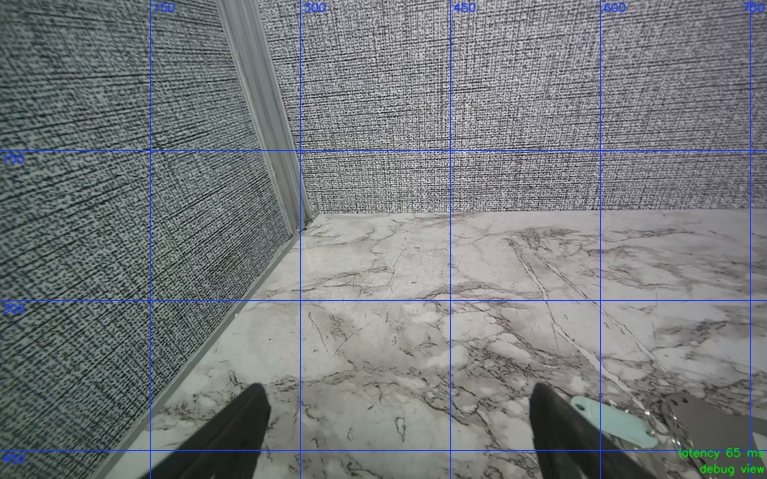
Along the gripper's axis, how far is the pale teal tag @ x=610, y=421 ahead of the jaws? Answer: 56 mm
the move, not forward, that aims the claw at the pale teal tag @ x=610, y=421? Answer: 157 mm to the right, then 105 mm down
